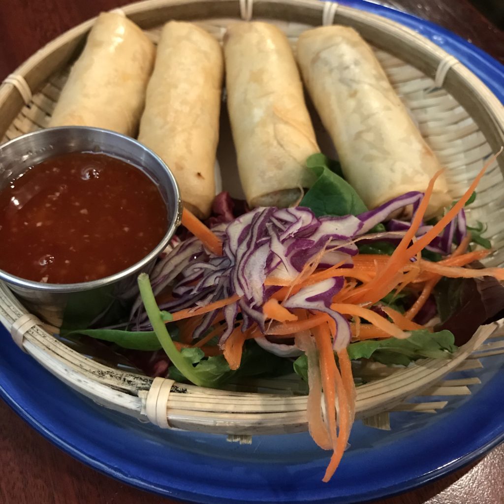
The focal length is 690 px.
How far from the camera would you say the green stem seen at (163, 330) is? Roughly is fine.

About 8 inches

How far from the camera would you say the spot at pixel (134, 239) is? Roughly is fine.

About 9 inches

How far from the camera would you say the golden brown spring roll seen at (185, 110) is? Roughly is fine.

About 11 inches

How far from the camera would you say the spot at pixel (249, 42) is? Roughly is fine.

About 12 inches

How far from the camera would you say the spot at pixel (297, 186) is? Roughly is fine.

About 11 inches

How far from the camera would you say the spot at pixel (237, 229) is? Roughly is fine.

About 9 inches

